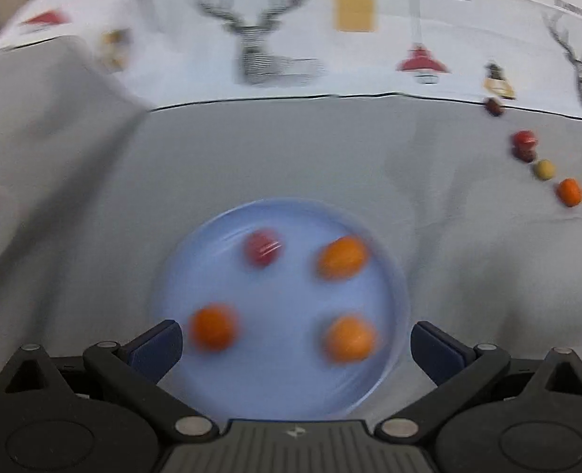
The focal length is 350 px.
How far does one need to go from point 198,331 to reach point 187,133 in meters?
0.260

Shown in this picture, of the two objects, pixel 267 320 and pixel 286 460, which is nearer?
pixel 286 460

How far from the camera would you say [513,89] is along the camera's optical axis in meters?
0.470

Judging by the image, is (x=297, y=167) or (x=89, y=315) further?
(x=297, y=167)

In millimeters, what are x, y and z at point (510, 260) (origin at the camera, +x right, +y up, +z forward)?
(233, -25, 321)

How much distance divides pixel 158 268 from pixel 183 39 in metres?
0.374

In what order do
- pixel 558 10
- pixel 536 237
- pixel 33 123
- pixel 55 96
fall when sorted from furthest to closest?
1. pixel 558 10
2. pixel 536 237
3. pixel 55 96
4. pixel 33 123

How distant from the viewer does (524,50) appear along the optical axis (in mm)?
462

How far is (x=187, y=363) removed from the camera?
26.2cm

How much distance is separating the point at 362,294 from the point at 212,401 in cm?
15.5

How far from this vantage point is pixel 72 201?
0.296 m

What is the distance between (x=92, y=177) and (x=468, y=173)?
430 mm

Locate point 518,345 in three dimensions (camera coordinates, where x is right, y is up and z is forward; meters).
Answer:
(0.217, -0.104, 0.272)

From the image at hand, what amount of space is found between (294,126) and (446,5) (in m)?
0.348

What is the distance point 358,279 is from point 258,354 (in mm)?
109

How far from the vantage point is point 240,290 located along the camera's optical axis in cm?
30.6

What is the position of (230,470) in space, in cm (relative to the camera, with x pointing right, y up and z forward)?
(-1.0, -3.9, 4.9)

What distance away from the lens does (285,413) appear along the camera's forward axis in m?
0.251

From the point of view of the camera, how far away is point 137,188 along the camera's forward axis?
36.3 centimetres

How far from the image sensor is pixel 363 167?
387 mm

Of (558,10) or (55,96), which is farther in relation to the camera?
(558,10)

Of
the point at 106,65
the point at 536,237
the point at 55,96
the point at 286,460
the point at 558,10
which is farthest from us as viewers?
the point at 558,10

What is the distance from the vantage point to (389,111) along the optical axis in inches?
17.18
